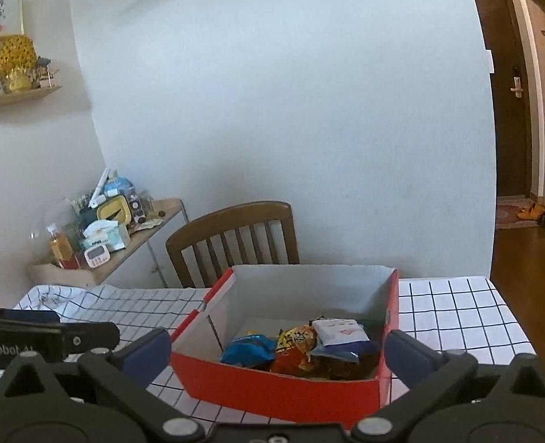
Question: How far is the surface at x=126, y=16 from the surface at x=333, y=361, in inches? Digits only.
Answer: 57.4

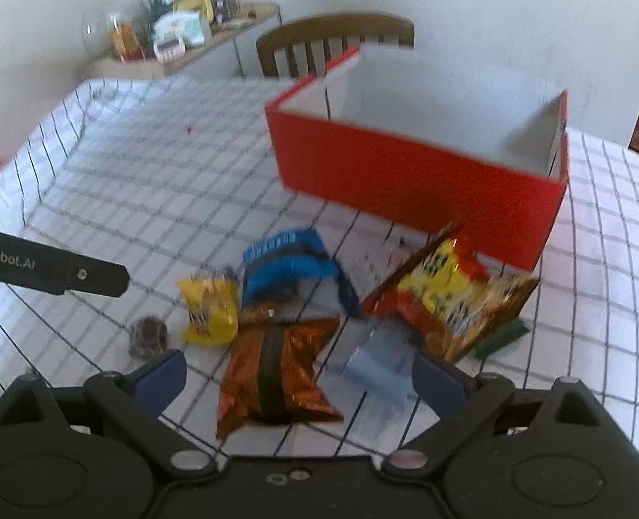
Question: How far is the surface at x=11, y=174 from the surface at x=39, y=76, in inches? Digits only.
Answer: 13.4

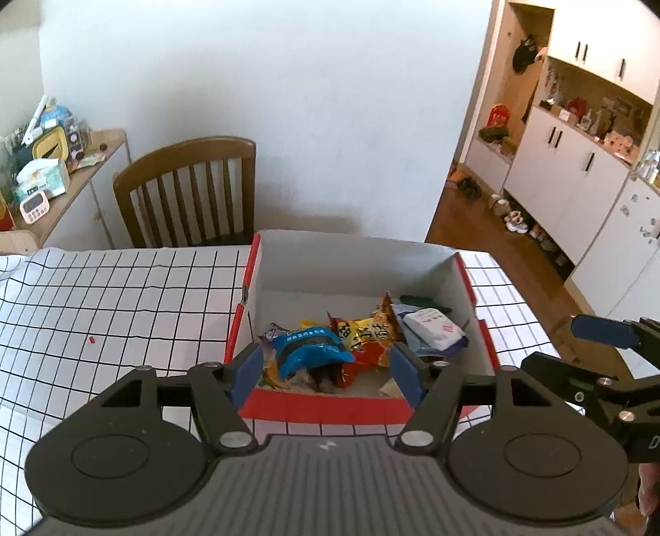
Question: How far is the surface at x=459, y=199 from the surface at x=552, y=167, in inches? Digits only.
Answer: 34.8

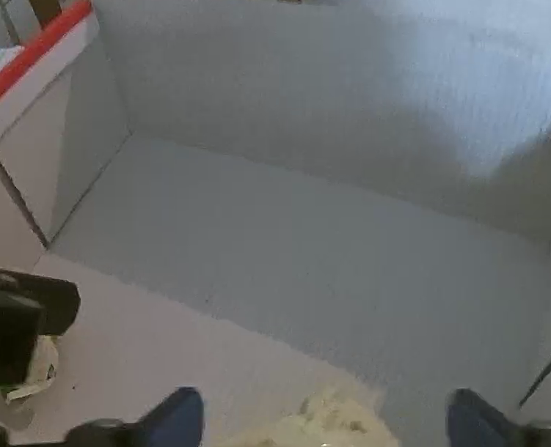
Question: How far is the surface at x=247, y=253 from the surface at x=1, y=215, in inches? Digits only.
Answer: 5.3

